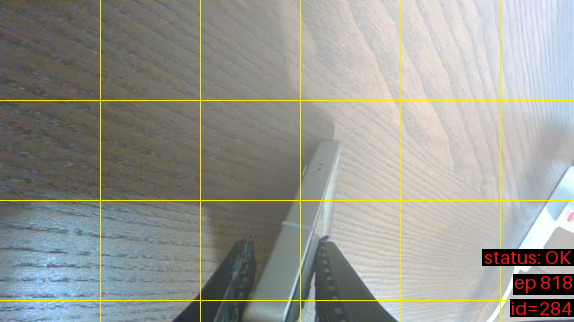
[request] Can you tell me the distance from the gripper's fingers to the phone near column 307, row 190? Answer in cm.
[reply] 2.1cm.
